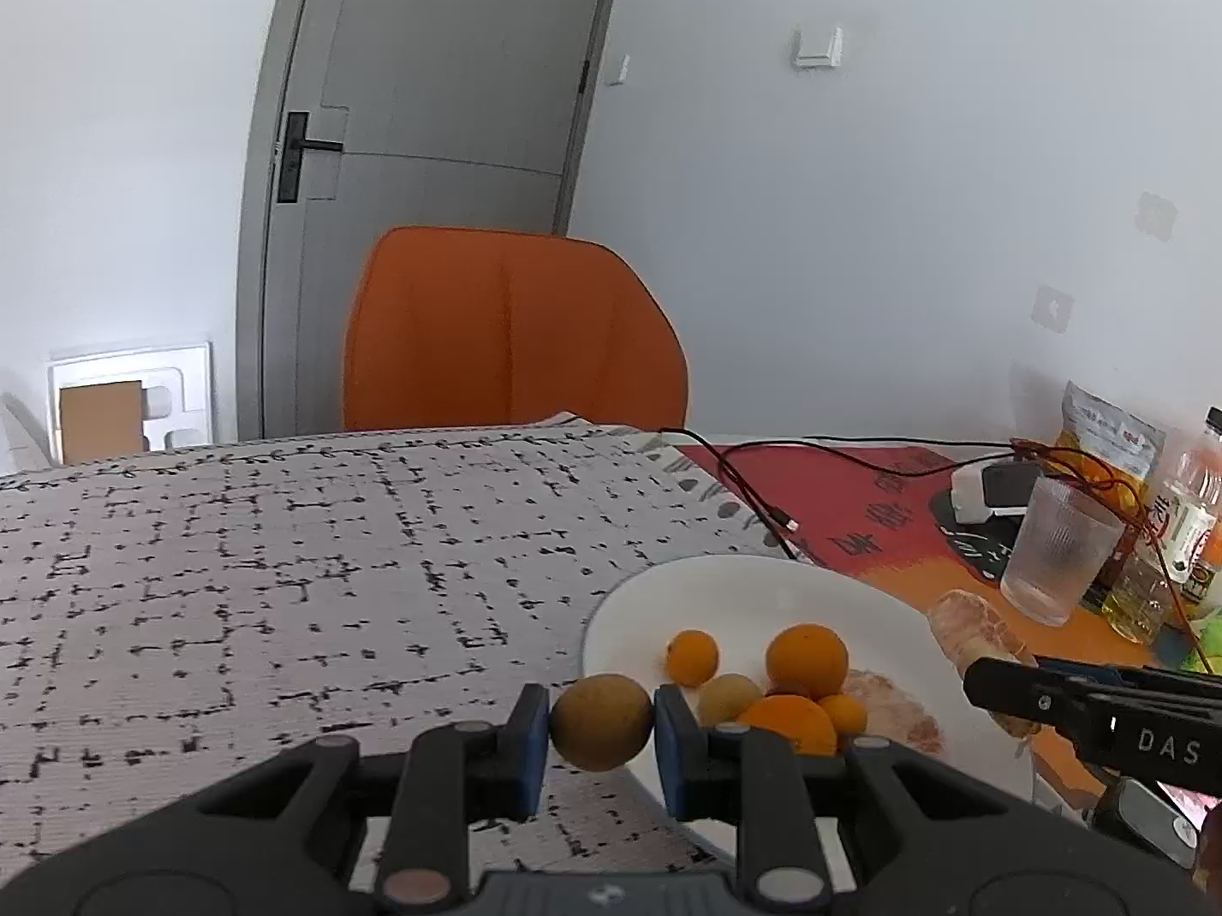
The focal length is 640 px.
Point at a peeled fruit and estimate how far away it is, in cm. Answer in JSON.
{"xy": [603, 716], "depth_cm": 13.2}
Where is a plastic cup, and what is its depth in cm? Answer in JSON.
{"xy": [1069, 535], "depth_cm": 39.4}
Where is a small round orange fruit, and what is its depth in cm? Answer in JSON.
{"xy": [807, 658], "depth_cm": 27.1}
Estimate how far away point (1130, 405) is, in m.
0.555
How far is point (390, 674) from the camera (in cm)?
26.1
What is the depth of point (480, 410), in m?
0.760
